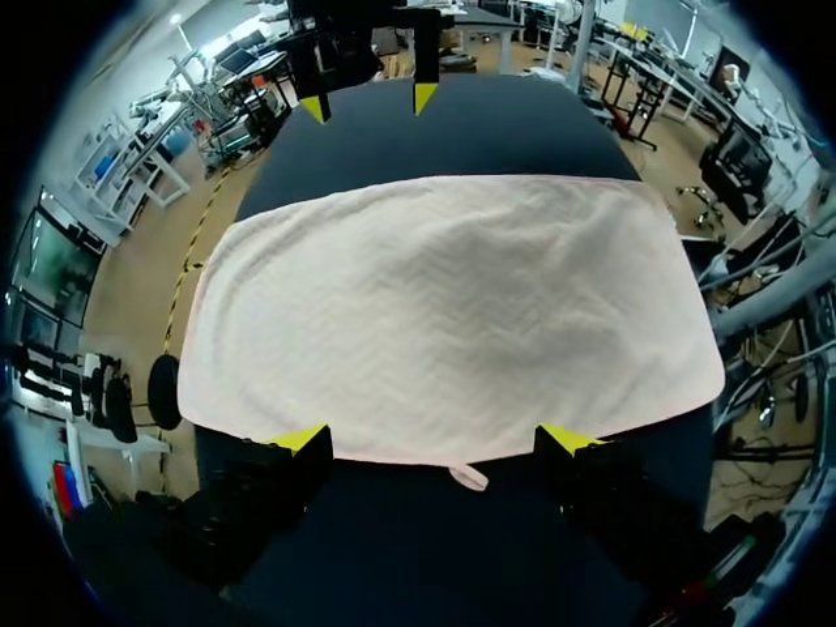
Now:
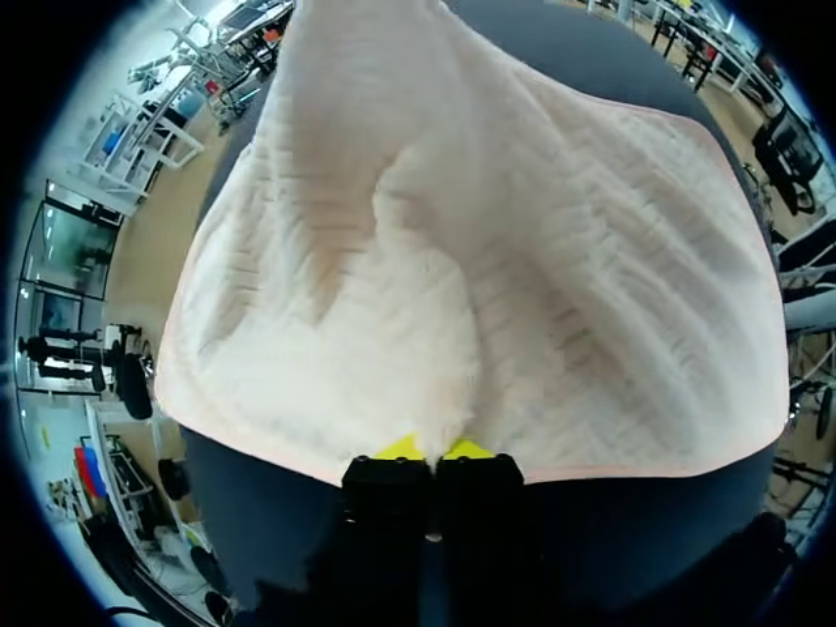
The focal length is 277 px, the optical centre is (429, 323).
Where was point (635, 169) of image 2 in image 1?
[538, 215]
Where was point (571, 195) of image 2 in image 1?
[489, 238]
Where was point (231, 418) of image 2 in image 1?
[263, 390]
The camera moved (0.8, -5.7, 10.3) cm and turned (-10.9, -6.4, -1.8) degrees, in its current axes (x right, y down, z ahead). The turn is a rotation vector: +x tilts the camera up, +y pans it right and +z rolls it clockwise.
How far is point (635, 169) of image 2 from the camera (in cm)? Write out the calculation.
In image 1: (538, 215)
Lens distortion: too large to triangulate
Depth by eye ~ 13.9 cm
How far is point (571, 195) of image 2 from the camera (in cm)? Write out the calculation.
In image 1: (489, 238)
Lens distortion: too large to triangulate
Depth by eye ~ 14.2 cm
